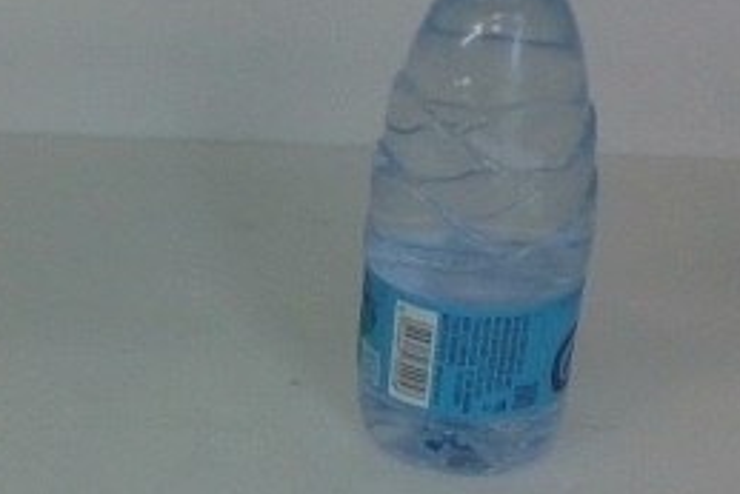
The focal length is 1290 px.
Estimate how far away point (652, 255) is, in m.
0.53
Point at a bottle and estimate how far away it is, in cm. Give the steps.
Pixel: (487, 169)
Endpoints: (376, 164), (595, 192)
Size in pixels = √((595 − 376)² + (192 − 164)²) = 221 px
Physical size ≈ 5.8 cm
Depth = focal length × physical size ÷ size in pixels = 1290 × 5.8 ÷ 221 = 33.9 cm
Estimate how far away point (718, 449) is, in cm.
40.5
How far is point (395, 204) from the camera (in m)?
0.35
